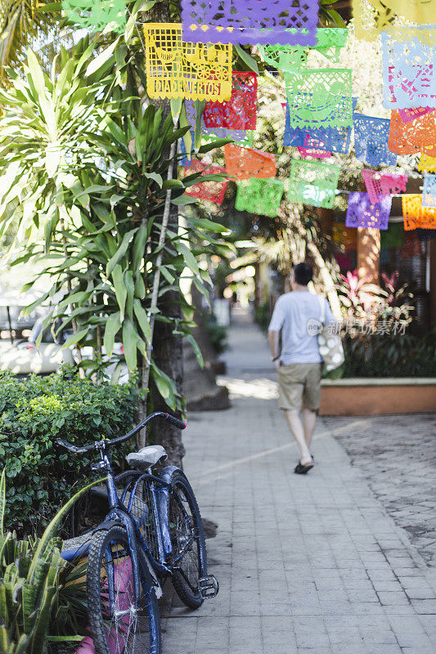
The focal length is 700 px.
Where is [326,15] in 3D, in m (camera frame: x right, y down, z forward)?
(0.77, -2.20, 4.97)

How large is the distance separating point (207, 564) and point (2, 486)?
201cm

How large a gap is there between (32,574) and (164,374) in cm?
201

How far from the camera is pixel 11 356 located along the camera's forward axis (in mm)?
7715

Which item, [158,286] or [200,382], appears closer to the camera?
[158,286]

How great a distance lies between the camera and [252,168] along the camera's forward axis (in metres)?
6.63

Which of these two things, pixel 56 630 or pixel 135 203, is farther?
pixel 135 203

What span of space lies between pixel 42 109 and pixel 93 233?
95 cm

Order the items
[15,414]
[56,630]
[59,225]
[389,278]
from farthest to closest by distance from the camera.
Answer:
[389,278], [59,225], [15,414], [56,630]

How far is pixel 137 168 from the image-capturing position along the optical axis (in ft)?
15.2

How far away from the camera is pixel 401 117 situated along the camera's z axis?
223 inches

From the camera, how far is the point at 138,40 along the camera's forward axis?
4.85 m

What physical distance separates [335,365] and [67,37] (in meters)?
4.08

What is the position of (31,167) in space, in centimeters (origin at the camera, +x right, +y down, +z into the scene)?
(-132, -112, 497)

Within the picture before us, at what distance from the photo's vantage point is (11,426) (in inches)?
141

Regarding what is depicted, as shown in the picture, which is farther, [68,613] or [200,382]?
[200,382]

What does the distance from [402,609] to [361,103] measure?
589 cm

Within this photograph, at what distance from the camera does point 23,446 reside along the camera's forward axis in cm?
353

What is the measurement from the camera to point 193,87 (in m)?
4.48

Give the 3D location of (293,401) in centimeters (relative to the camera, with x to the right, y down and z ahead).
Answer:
(74, 74, 692)

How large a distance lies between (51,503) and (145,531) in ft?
1.73

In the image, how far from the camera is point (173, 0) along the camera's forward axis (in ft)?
15.7

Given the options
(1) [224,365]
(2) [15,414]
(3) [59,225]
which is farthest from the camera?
(1) [224,365]
